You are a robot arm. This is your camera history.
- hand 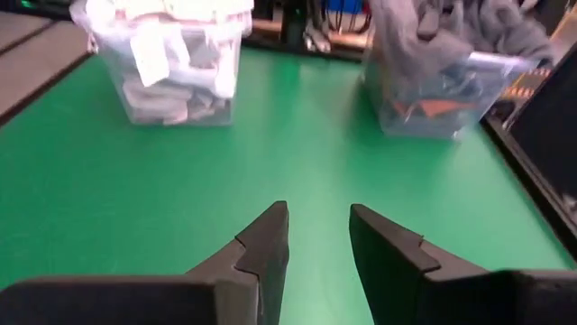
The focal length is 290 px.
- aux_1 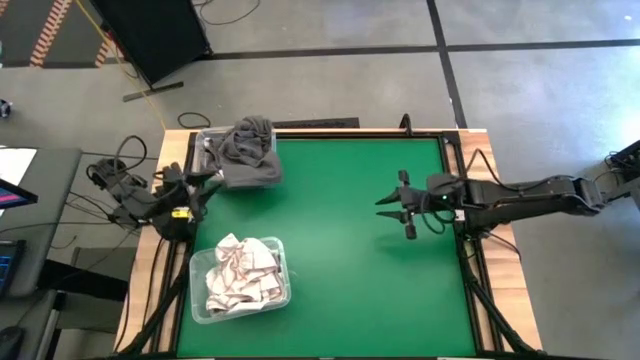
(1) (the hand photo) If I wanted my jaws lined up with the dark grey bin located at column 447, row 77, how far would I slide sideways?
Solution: right: 202 mm
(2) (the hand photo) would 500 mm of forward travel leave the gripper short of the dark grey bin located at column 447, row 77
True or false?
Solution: false
